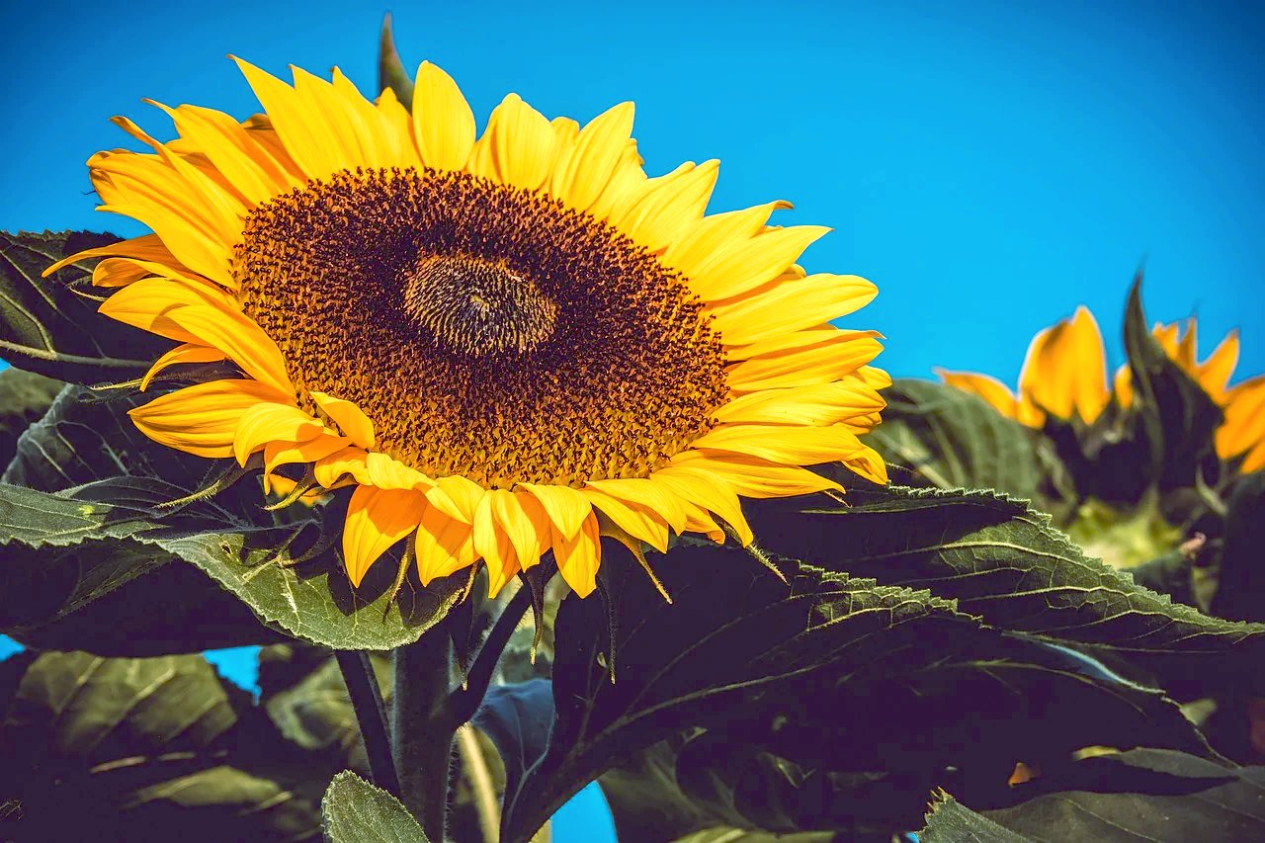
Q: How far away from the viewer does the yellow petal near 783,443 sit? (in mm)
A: ~515 millimetres
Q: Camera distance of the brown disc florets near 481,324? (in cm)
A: ~55.3 centimetres
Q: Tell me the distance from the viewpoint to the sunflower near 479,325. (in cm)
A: ~55.2 centimetres
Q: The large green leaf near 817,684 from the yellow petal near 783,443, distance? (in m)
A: ~0.087 metres
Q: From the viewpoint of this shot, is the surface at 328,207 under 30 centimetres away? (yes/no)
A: No
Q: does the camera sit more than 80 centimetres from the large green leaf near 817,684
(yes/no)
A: No
